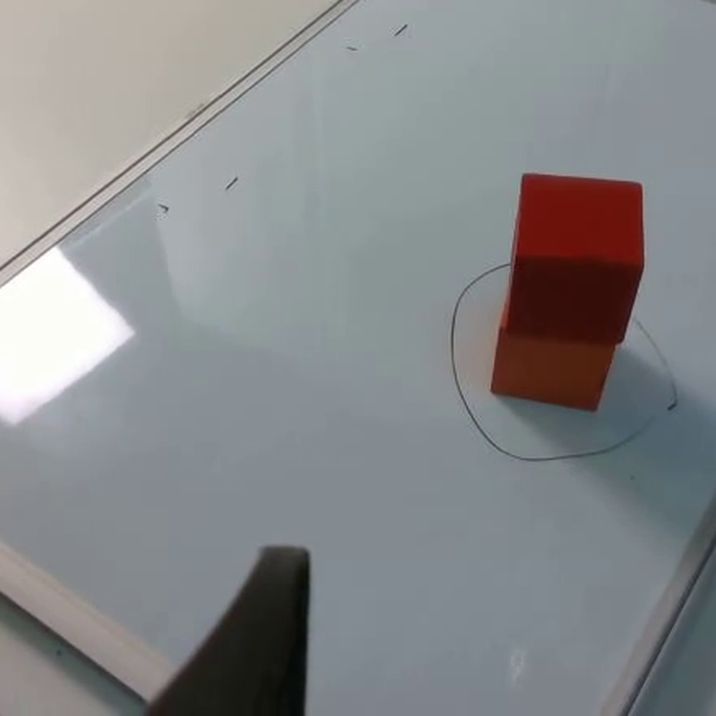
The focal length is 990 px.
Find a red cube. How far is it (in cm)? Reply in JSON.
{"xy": [576, 268], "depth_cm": 39.3}
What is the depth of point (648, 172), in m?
0.57
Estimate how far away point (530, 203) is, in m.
0.41
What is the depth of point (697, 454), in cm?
44.8
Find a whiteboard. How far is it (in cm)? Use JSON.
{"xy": [211, 380], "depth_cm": 48.8}
